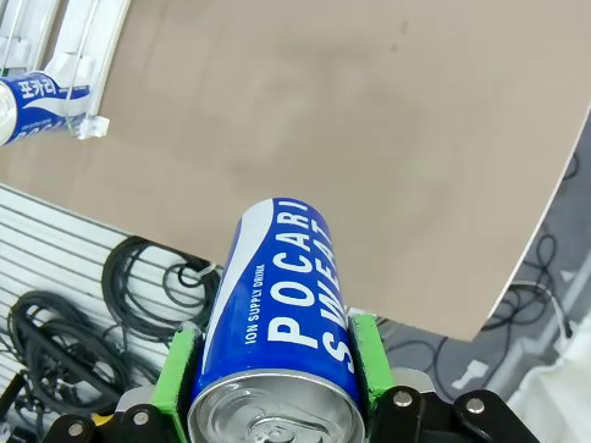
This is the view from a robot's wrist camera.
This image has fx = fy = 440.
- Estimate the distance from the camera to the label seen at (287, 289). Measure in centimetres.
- Roughly 13.5 cm.
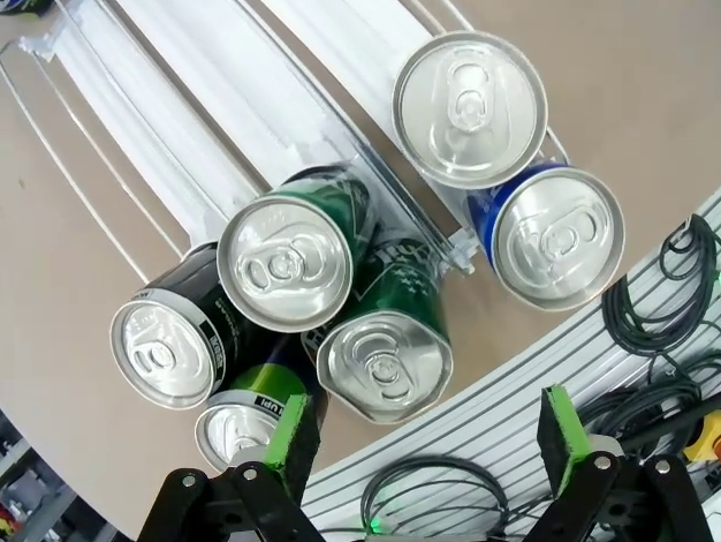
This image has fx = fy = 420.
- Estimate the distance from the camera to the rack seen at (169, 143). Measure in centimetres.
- Roughly 27.2 cm.
